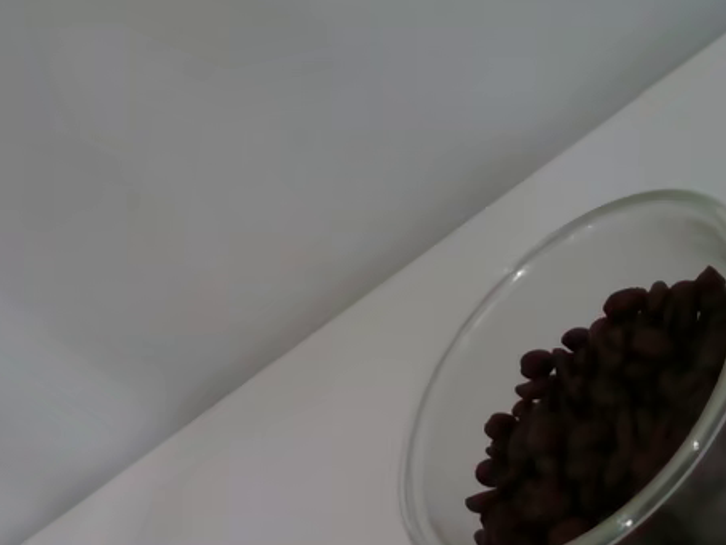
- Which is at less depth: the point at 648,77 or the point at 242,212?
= point at 648,77
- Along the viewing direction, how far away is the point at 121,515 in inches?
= 22.9
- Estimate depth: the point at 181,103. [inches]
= 17.7
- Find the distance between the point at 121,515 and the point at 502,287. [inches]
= 17.0
